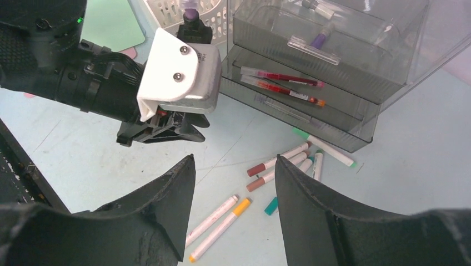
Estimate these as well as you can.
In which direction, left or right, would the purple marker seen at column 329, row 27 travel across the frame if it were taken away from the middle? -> Right
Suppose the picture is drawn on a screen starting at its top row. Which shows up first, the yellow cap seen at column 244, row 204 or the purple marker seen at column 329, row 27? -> The purple marker
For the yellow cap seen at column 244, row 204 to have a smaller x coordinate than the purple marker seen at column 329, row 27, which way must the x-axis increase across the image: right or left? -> Right
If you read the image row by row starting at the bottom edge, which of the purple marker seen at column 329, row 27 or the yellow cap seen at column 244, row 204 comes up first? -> The yellow cap
